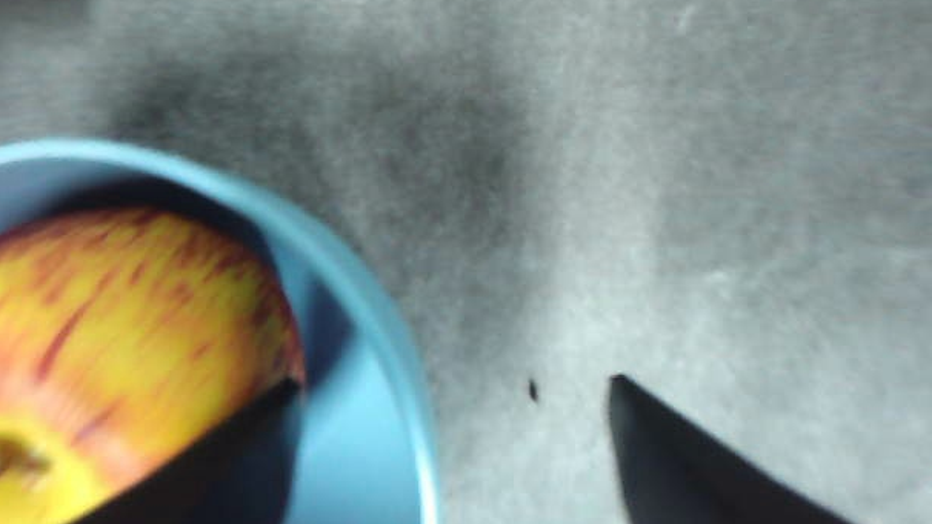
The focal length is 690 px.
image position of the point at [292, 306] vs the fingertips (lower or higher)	Higher.
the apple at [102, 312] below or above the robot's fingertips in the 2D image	Above.
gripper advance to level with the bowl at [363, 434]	22mm.
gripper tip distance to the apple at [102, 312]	60mm.
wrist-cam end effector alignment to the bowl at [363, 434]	20mm to the left; 25mm down.
